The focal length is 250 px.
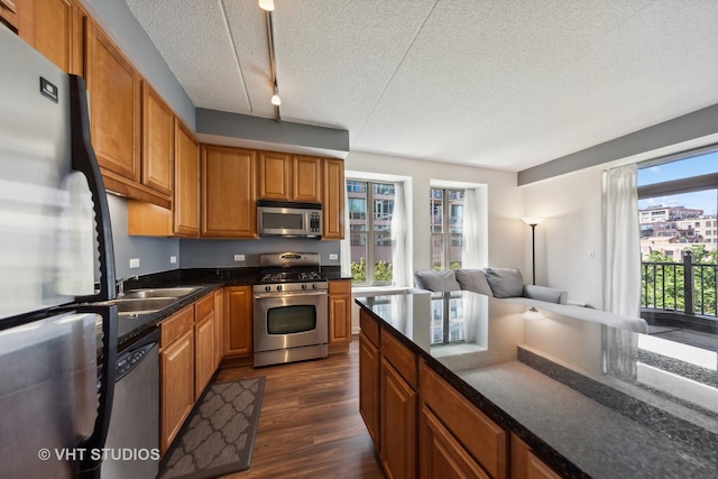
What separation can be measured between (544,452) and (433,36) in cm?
216

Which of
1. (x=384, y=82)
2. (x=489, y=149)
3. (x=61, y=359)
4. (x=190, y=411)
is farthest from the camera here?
(x=489, y=149)

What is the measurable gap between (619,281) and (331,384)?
13.0 feet

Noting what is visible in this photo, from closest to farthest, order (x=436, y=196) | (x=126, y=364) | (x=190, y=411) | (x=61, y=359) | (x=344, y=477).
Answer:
1. (x=61, y=359)
2. (x=126, y=364)
3. (x=344, y=477)
4. (x=190, y=411)
5. (x=436, y=196)

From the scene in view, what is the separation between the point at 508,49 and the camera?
5.92 feet

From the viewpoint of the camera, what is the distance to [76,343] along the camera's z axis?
1.93 ft

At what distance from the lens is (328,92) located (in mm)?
2330

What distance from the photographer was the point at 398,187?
426 cm

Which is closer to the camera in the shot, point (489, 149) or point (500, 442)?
point (500, 442)

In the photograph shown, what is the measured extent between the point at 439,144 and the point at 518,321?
2888mm

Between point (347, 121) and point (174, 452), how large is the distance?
315 cm

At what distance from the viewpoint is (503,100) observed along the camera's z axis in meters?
2.45

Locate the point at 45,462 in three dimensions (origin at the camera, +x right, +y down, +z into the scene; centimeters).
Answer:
(-65, 46, 52)

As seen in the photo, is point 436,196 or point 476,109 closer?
point 476,109

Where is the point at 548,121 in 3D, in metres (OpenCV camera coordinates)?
(2.16, -1.35, 2.88)

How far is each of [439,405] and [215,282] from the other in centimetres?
255

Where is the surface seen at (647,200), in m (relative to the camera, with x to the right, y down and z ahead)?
(3.83, -0.52, 3.33)

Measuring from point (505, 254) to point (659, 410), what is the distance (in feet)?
15.1

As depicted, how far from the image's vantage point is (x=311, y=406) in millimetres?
2035

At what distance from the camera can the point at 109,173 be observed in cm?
138

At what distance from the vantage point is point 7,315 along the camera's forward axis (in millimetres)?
475

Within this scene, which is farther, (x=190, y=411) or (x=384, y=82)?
(x=384, y=82)

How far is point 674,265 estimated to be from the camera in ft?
10.8
